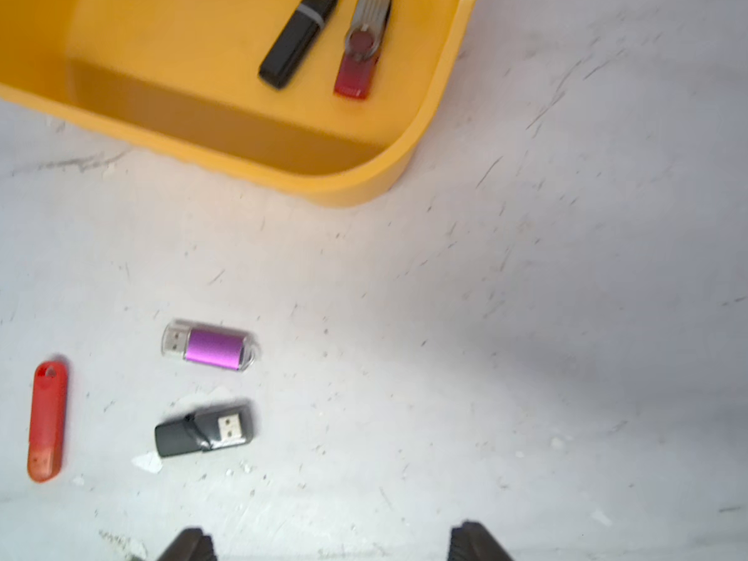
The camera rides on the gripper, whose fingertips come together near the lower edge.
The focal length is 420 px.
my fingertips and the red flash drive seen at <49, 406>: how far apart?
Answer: 8.8 inches away.
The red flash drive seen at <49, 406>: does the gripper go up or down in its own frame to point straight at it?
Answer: It's down in the gripper's frame.
